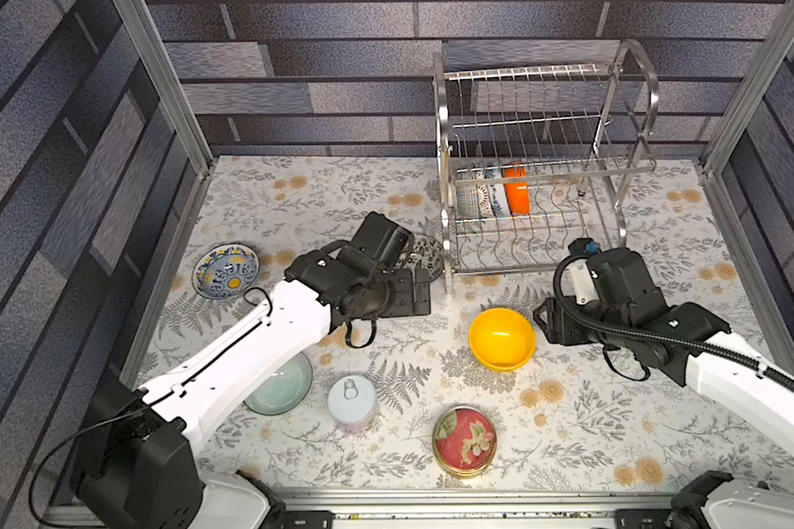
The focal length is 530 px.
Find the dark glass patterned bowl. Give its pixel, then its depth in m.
(469, 195), 1.006 m
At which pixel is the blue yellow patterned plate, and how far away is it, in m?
(226, 272), 1.028 m
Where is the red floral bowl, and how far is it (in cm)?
(465, 440), 80.6 cm
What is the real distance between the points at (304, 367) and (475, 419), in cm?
28.8
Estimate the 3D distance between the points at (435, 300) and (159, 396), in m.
0.611
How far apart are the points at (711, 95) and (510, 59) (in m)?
0.451
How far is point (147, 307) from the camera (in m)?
1.053
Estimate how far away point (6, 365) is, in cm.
69.7
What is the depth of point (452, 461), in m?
0.792
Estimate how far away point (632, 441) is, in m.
0.841
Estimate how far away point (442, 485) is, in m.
0.803
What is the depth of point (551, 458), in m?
0.830
